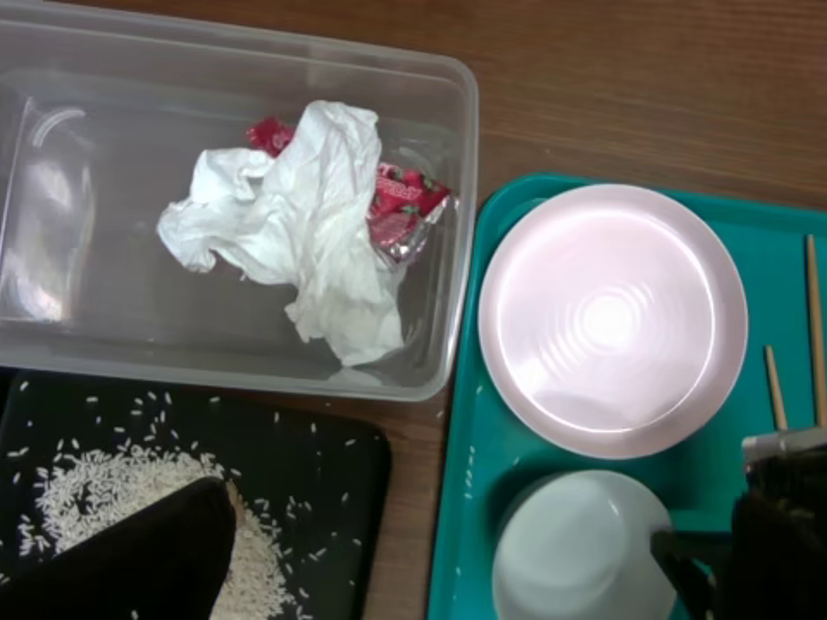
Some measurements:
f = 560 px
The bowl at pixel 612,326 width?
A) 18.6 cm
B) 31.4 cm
A) 18.6 cm

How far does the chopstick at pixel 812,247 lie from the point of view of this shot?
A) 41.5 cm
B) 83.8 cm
A) 41.5 cm

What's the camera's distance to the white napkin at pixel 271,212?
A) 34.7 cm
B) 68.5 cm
A) 34.7 cm

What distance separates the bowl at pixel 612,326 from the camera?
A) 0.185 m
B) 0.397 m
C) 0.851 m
B) 0.397 m

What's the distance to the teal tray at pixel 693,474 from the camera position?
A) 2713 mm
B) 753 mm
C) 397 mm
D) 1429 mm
C) 397 mm

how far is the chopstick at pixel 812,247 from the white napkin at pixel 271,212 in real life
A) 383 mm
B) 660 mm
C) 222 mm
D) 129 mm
A) 383 mm

